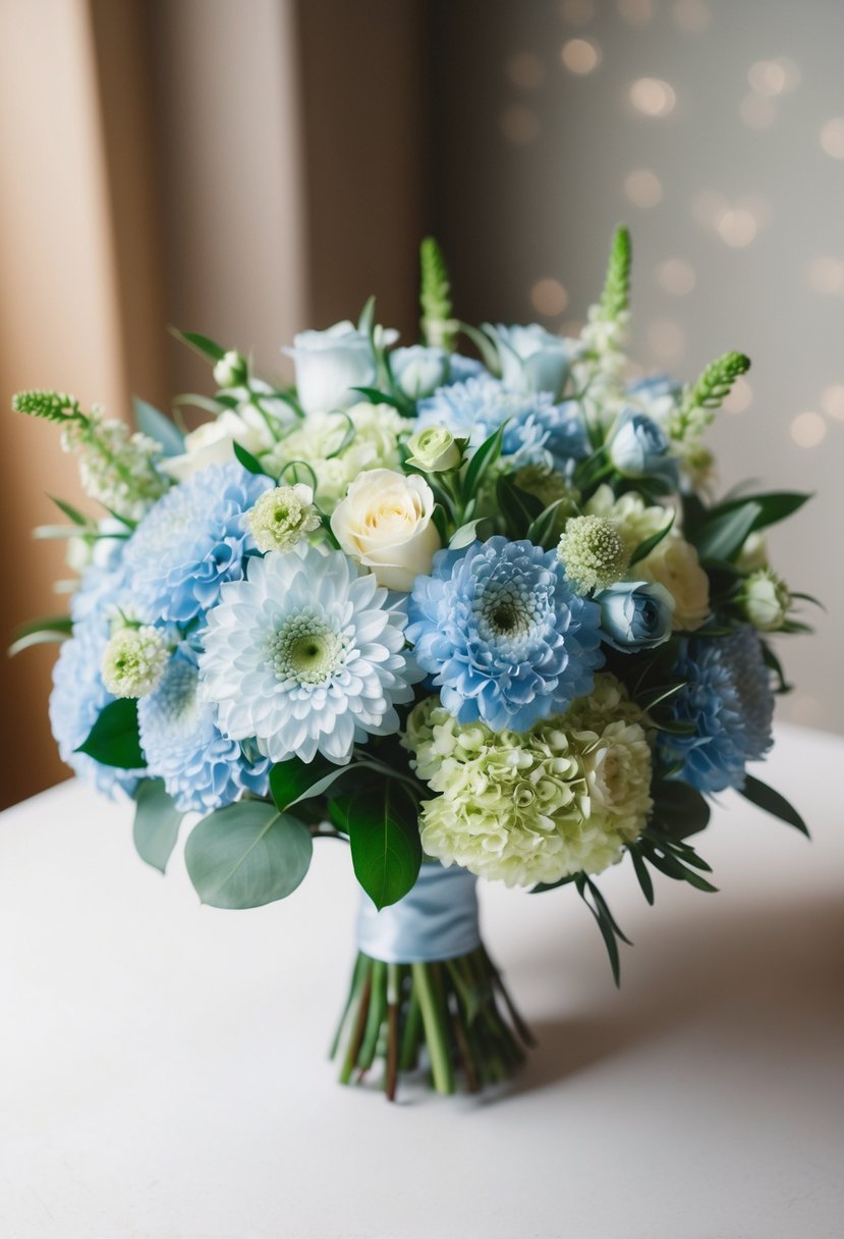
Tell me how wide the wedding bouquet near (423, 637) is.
Approx. 31.6 centimetres

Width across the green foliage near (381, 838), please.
Approx. 2.7 centimetres

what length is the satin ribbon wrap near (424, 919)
Approx. 5.7 centimetres

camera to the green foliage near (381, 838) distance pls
Approx. 68.9 centimetres

